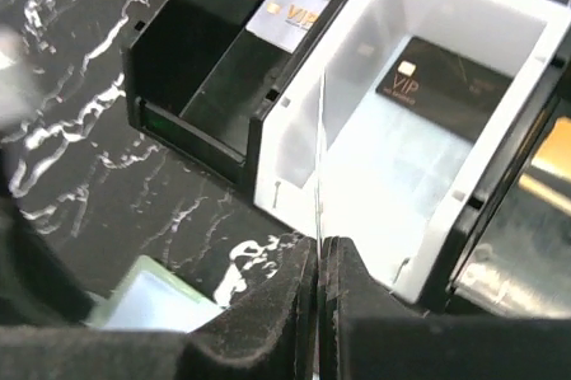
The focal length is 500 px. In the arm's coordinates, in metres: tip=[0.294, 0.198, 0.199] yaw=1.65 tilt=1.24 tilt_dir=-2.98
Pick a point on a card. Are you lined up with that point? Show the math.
Card: at (454, 92)
Where the gripper would land if it went straight down: (397, 312)
Error right in the image ~ 0.048 m
Error up in the image ~ 0.149 m
Image right, in the arm's axes = (cos(yaw), sin(yaw)) = (cos(1.65), sin(1.65)) = (-0.079, 0.997)
Image up, in the arm's axes = (-sin(yaw), cos(yaw)) = (-0.997, -0.079)
Move = error right * image right + error up * image up = 0.048 * (-0.079, 0.997) + 0.149 * (-0.997, -0.079) = (-0.152, 0.036) m
New position = tip + move = (0.294, 0.198) + (-0.152, 0.036) = (0.142, 0.234) m
Length of the move = sqrt((-0.152)**2 + 0.036**2) = 0.156 m
Lined up (within 0.02 m)? 0.156 >= 0.02, so no
